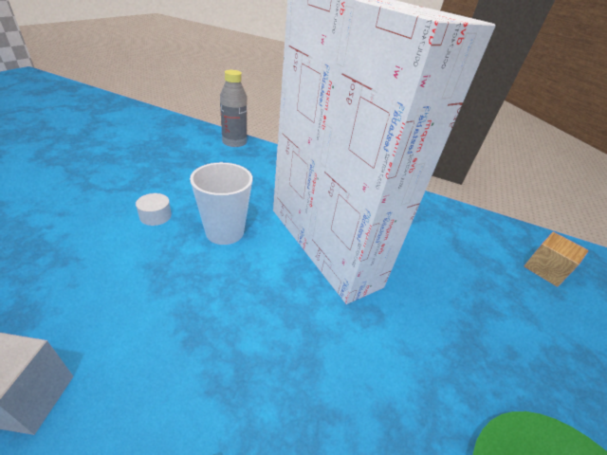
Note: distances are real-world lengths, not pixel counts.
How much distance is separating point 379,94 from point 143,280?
32.0 centimetres

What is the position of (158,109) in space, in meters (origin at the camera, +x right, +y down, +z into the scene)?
(-0.334, -0.272, 0.746)

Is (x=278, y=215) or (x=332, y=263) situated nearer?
(x=332, y=263)

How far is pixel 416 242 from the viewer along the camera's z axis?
1.593ft

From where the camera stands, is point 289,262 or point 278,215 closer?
point 289,262

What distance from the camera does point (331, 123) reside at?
0.32 metres

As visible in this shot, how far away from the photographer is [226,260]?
0.41 metres

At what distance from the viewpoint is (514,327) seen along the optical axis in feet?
1.26

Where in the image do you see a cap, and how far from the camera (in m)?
[154, 209], 0.436 m

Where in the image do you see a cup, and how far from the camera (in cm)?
[222,207], 38.4 cm

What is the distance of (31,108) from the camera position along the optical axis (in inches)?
26.64

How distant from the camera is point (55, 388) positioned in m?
0.27

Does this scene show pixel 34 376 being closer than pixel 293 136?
Yes

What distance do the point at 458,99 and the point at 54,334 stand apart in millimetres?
422

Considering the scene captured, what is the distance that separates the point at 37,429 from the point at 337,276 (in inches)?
11.73

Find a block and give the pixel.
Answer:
(556, 259)

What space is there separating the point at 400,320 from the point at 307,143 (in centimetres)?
22.9

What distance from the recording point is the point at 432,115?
0.823ft

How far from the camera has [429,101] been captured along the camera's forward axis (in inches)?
9.42

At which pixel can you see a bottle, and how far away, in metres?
(233,110), 0.602 metres

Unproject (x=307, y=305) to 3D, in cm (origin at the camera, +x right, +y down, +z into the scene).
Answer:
(0.5, 9.1, 37.5)
